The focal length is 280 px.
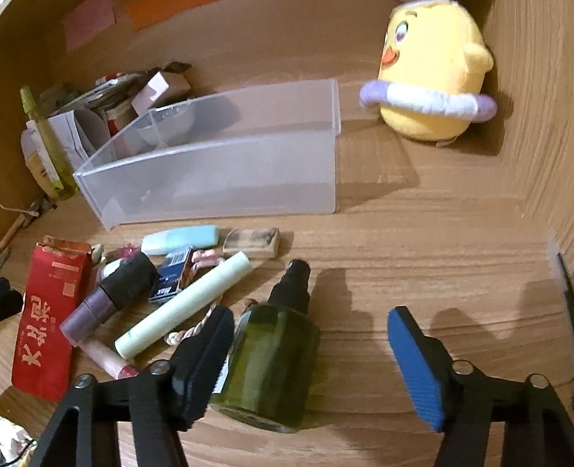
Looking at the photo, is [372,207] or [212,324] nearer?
[212,324]

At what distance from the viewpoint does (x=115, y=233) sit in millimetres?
268

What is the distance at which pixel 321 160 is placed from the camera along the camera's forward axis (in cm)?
19.3

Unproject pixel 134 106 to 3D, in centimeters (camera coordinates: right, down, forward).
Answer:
(-24.6, -20.0, 36.7)

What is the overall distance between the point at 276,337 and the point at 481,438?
0.09 meters

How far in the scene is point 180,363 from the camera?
74 millimetres

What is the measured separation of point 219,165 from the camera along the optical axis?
206 millimetres

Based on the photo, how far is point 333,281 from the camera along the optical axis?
180 millimetres

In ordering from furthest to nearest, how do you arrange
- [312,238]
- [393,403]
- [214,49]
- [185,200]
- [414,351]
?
1. [214,49]
2. [185,200]
3. [312,238]
4. [393,403]
5. [414,351]

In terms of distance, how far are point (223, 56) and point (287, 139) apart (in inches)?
12.08

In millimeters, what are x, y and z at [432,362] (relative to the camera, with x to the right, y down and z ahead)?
(43, 39, 70)

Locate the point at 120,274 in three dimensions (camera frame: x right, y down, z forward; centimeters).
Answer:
(-12.2, 2.8, 17.8)

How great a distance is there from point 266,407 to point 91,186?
26.2cm

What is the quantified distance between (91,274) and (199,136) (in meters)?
0.23

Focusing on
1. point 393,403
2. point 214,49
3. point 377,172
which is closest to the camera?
point 393,403

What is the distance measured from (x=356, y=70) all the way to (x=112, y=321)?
1.420 ft

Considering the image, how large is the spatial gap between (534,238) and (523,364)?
0.383 feet

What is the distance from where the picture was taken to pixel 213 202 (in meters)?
0.24

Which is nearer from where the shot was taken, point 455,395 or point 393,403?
point 455,395

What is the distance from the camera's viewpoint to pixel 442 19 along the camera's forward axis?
0.19m

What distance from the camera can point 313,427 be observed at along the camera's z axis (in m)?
0.12

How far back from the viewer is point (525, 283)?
0.14 meters

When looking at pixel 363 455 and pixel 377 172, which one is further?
pixel 377 172
